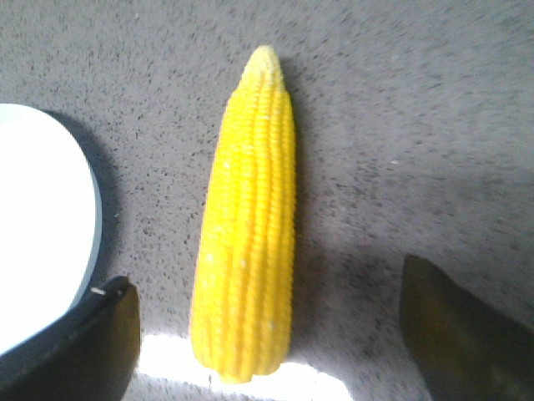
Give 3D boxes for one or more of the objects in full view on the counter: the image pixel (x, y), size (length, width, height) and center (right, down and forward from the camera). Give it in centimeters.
yellow corn cob: [240, 322]; [18.0, 4.7, 4.5]; [-0.4, -0.1, 22.9] cm

